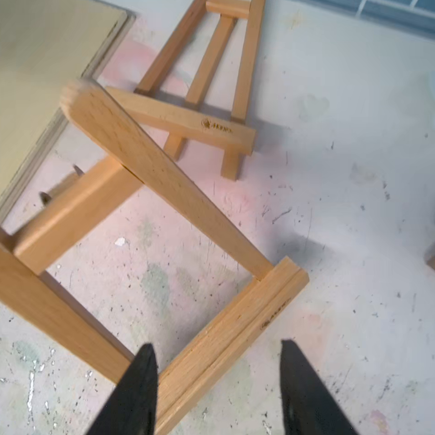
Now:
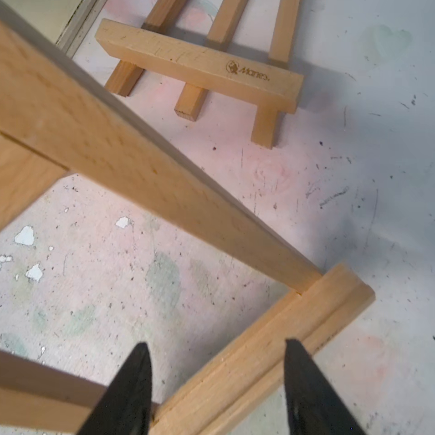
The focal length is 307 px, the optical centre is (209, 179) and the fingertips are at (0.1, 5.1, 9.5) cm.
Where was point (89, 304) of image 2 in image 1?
[93, 310]
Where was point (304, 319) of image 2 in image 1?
[262, 297]
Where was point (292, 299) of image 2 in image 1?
[254, 284]
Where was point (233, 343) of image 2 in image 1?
[214, 320]
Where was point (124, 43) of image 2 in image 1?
[124, 104]
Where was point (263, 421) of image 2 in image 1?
[237, 386]
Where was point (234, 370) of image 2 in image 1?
[215, 338]
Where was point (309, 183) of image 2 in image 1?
[263, 206]
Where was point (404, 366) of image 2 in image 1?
[335, 334]
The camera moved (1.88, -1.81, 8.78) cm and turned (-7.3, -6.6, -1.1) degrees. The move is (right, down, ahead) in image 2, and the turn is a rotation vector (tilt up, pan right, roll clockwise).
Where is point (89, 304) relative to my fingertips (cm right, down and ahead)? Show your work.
Match in image 1: (93, 310)
Lens distortion: small
Corrected for the turn = (93, 310) rotated by (7.3, 6.6, 1.1) degrees = (134, 261)
Disparity in x = 134 − 89 = 45 px
Pixels from centre = 134 − 209 = -75 px
Depth = (focal length × move right − pixels from centre × move ahead) ÷ disparity = (307 × 1.88 − (-75) × 8.78) ÷ 45 = (577.16 − (-658.5)) ÷ 45 = 1235.66 ÷ 45 = 27.5 cm
Right of the camera ≈ -10.8 cm
Down from the camera ≈ 10.5 cm
From the fingertips = (right, down, depth) − fingertips = (-10.8, 10.5, 27.5) − (0.1, 5.1, 9.5) = (-10.9, 5.4, 18.0) cm
Would closing now pinch that exact spot? no
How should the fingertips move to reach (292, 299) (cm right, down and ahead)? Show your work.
Match in image 1: (254, 284)
Lens distortion: small
Corrected for the turn = (254, 284) rotated by (7.3, 6.6, 1.1) degrees = (287, 245)
Disparity in y = 245 − 299 = -54 px
Pixels from centre = 245 − 179 = 66 px
Depth = (focal length × move down − pixels from centre × move ahead) ÷ disparity = (307 × (-1.81) − 66 × 8.78) ÷ (-54) = (-555.67 − 579.48) ÷ (-54) = -1135.15 ÷ (-54) = 21.0 cm
Right of the camera ≈ 5.7 cm
Down from the camera ≈ 7.6 cm
From the fingertips = (right, down, depth) − fingertips = (5.7, 7.6, 21.0) − (0.1, 5.1, 9.5) = (5.6, 2.5, 11.5) cm
Would closing now pinch that exact spot? no
